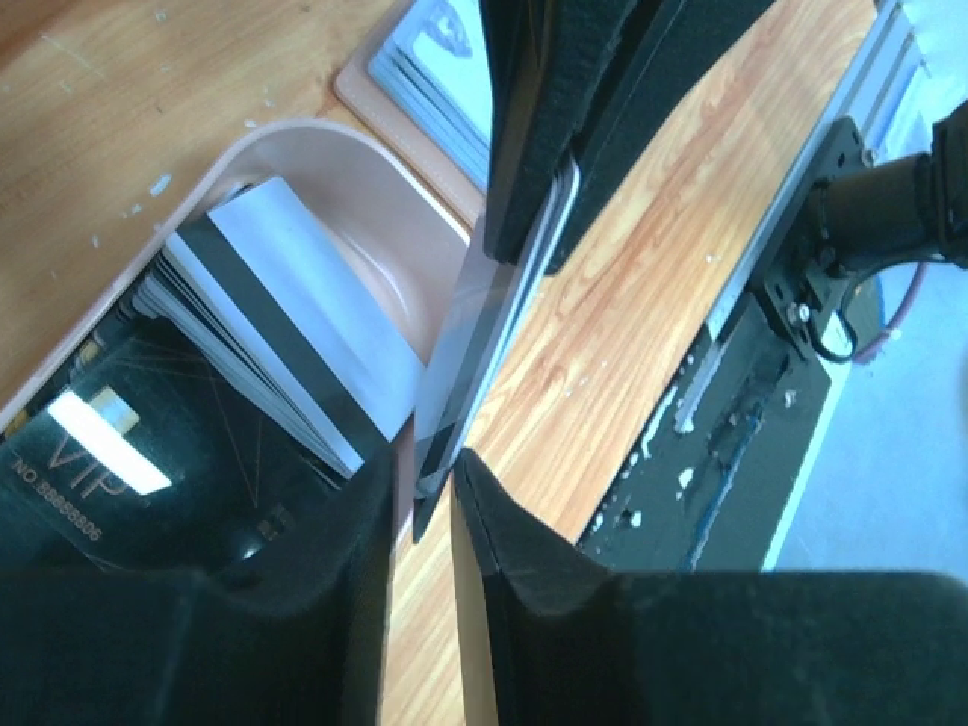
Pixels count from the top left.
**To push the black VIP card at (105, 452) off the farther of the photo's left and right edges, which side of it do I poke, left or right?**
Left

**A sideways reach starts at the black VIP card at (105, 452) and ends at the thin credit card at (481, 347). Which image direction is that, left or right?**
Right

